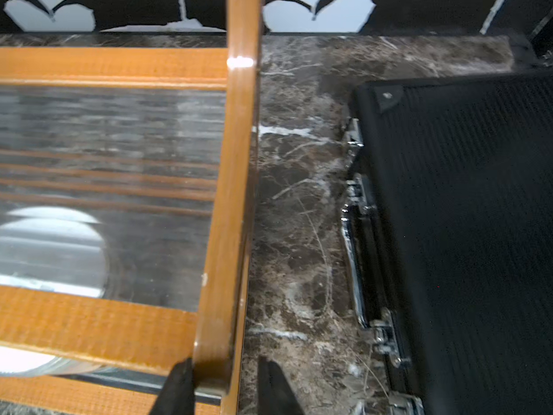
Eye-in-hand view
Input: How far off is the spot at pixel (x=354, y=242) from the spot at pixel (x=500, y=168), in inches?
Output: 4.5 in
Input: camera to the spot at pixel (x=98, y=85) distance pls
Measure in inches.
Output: 5.7 in
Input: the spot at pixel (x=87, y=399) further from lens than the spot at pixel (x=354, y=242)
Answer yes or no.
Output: No
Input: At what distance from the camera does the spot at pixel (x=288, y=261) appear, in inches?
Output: 10.9 in
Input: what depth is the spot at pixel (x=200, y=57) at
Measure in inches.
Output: 6.0 in
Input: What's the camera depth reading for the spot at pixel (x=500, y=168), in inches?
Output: 10.1 in
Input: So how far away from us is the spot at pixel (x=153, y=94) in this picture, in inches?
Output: 5.8 in
